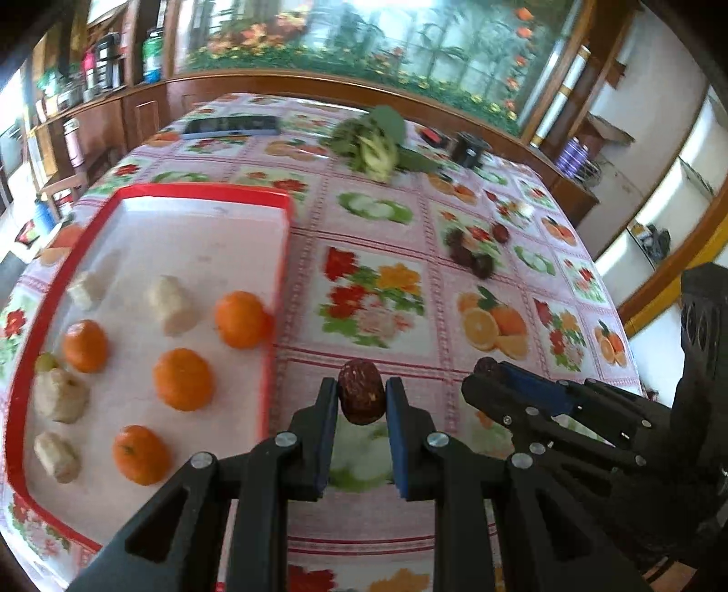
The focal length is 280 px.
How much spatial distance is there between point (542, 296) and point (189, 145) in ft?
1.75

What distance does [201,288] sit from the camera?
0.611 feet

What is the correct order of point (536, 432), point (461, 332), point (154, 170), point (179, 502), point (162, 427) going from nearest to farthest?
point (179, 502)
point (536, 432)
point (162, 427)
point (461, 332)
point (154, 170)

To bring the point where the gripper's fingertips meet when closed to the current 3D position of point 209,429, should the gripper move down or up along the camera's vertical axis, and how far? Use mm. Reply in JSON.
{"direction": "down", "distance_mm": 33}

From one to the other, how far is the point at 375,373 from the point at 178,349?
10.9cm

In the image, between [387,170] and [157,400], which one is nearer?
[157,400]

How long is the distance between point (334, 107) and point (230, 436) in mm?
618

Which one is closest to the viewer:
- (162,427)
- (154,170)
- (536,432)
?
(536,432)

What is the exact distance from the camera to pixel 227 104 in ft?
1.34

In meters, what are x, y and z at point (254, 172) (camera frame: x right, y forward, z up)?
(-0.127, 0.288, 0.168)

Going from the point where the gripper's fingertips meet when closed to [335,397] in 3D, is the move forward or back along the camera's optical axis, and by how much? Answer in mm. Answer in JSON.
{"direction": "back", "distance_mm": 24}

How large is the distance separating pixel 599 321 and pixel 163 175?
24.97 inches

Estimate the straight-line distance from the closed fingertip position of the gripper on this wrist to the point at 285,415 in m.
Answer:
0.06

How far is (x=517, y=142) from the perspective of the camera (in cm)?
103.7

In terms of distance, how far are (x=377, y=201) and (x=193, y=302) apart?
225mm

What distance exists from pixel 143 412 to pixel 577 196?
1802mm

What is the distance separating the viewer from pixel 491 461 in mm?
70

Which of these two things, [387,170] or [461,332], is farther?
[387,170]

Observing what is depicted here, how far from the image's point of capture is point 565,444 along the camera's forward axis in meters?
0.08

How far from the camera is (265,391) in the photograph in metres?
0.14

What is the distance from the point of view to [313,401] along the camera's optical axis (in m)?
0.17

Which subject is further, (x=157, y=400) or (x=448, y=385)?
(x=448, y=385)

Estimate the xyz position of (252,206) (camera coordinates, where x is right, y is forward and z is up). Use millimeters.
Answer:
(-101, 236, 101)

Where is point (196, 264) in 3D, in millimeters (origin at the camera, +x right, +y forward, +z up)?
(-133, 196, 39)

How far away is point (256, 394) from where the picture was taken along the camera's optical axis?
0.16 meters

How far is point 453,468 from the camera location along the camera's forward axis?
6.4 cm

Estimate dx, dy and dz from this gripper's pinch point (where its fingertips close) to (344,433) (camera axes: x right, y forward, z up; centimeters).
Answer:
(-0.9, 3.0, -3.9)
